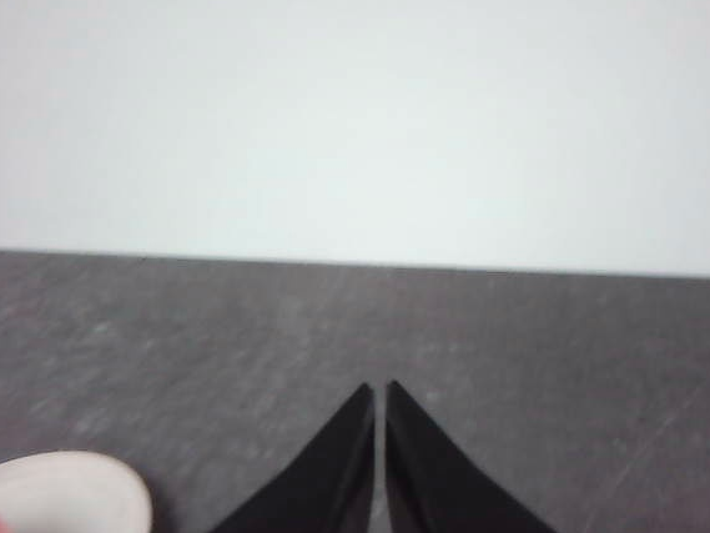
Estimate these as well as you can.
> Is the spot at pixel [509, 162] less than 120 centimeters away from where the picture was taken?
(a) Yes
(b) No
(a) Yes
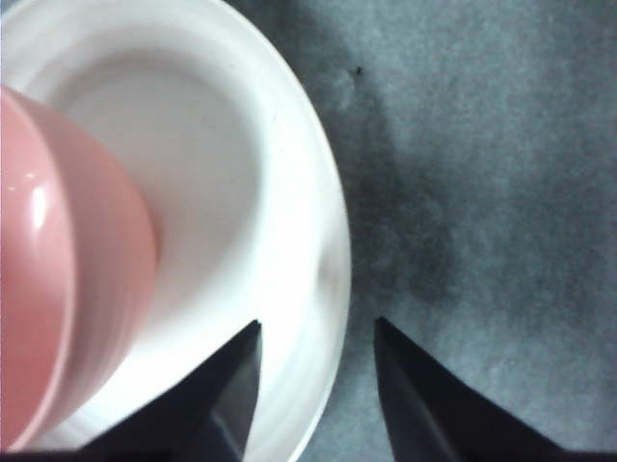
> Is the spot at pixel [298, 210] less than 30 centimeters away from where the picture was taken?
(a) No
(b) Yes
(b) Yes
